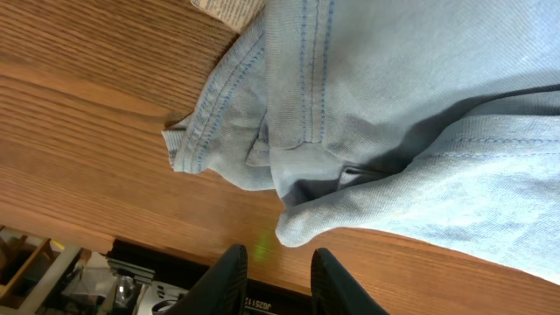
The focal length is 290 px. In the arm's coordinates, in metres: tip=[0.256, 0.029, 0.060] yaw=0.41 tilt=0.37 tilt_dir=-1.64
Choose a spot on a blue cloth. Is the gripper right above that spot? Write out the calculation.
Blue cloth: at (378, 106)
Going straight down, the gripper lands at: (302, 140)
Gap right in the picture ≈ 0.031 m
Gap up in the picture ≈ 0.021 m
Picture right, in the arm's axes = (cos(yaw), sin(yaw)) = (cos(0.41), sin(0.41)) = (0.917, 0.399)
Picture up, in the arm's axes = (-sin(yaw), cos(yaw)) = (-0.399, 0.917)
Move = gap right * picture right + gap up * picture up = 0.031 * (0.917, 0.399) + 0.021 * (-0.399, 0.917) = (0.020, 0.032) m
Goal = tip + move = (0.256, 0.029) + (0.020, 0.032) = (0.276, 0.061) m
Distance to move = sqrt(0.020^2 + 0.032^2) = 0.038 m
Lined up (within 0.02 m)? 0.038 >= 0.02, so no
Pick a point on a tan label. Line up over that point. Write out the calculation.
Tan label: at (234, 12)
Going straight down, the gripper lands at: (302, 140)
Gap right in the picture ≈ -0.031 m
Gap up in the picture ≈ 0.054 m
Picture right, in the arm's axes = (cos(yaw), sin(yaw)) = (cos(0.41), sin(0.41)) = (0.917, 0.399)
Picture up, in the arm's axes = (-sin(yaw), cos(yaw)) = (-0.399, 0.917)
Move = gap right * picture right + gap up * picture up = -0.031 * (0.917, 0.399) + 0.054 * (-0.399, 0.917) = (-0.050, 0.037) m
Goal = tip + move = (0.256, 0.029) + (-0.050, 0.037) = (0.206, 0.066) m
Distance to move = sqrt((-0.050)^2 + 0.037^2) = 0.062 m
Lined up to begin with (within 0.02 m)? 0.062 >= 0.02, so no
